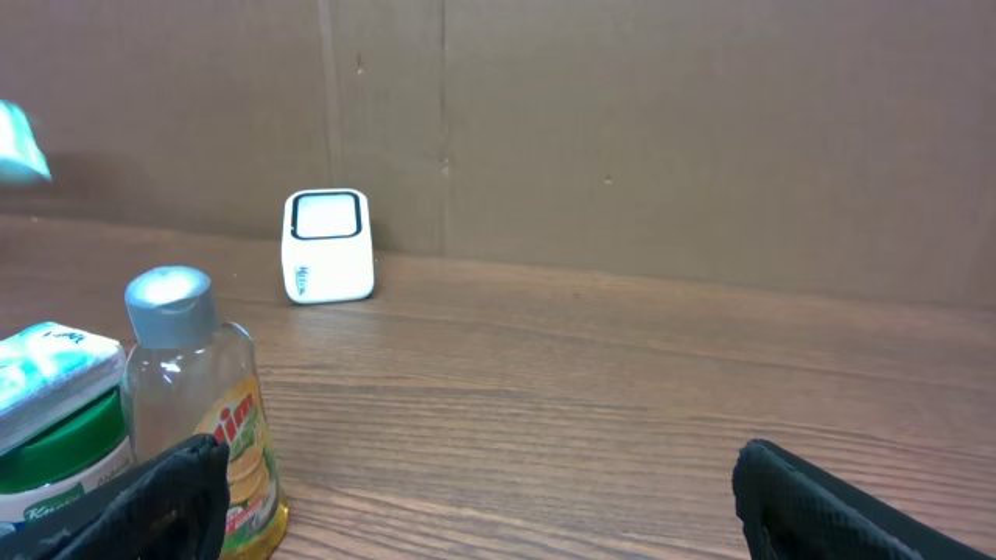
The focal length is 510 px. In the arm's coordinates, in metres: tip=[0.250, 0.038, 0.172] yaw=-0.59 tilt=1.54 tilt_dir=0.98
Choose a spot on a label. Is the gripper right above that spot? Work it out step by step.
Label: at (234, 422)
Going straight down, the gripper lands: below the image
Offset right in the image ≈ -0.117 m
Offset up in the image ≈ 0.106 m
Image right, in the arm's axes = (cos(yaw), sin(yaw)) = (cos(-0.59), sin(-0.59)) = (0.831, -0.556)
Image up, in the arm's axes = (-sin(yaw), cos(yaw)) = (0.556, 0.831)
Move = offset right * image right + offset up * image up = -0.117 * (0.831, -0.556) + 0.106 * (0.556, 0.831) = (-0.038, 0.153) m
Target = tip + move = (0.250, 0.038) + (-0.038, 0.153) = (0.212, 0.191) m
Length of the move = sqrt((-0.038)^2 + 0.153^2) = 0.158 m
Lined up (within 0.02 m)? 0.158 >= 0.02, so no
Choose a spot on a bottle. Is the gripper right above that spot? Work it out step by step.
Bottle: at (192, 381)
Going straight down, the gripper lands: below the image
Offset right in the image ≈ -0.127 m
Offset up in the image ≈ 0.102 m
Image right, in the arm's axes = (cos(yaw), sin(yaw)) = (cos(-0.59), sin(-0.59)) = (0.831, -0.556)
Image up, in the arm's axes = (-sin(yaw), cos(yaw)) = (0.556, 0.831)
Move = offset right * image right + offset up * image up = -0.127 * (0.831, -0.556) + 0.102 * (0.556, 0.831) = (-0.049, 0.155) m
Target = tip + move = (0.250, 0.038) + (-0.049, 0.155) = (0.201, 0.193) m
Length of the move = sqrt((-0.049)^2 + 0.155^2) = 0.163 m
Lined up (within 0.02 m)? 0.163 >= 0.02, so no
